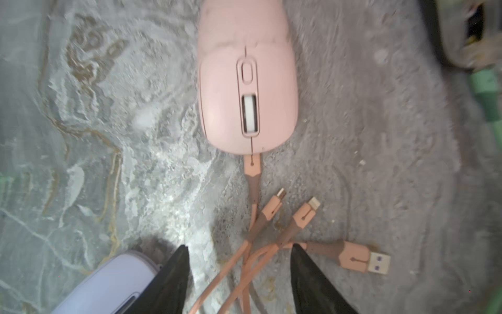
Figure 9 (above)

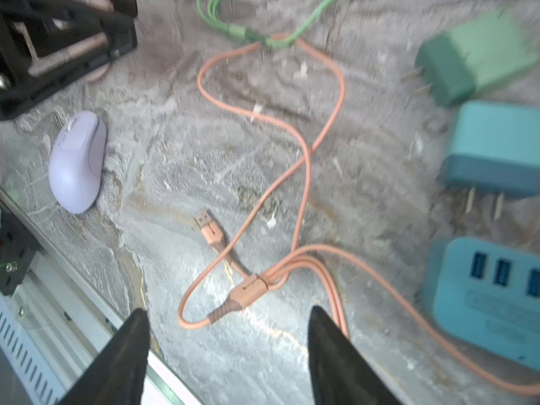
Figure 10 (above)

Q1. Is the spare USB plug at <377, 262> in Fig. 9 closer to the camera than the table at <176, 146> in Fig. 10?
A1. Yes

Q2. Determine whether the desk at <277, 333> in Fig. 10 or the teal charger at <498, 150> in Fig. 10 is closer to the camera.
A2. teal charger

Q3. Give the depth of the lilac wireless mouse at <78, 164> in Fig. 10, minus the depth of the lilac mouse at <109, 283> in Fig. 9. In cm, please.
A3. 19.9

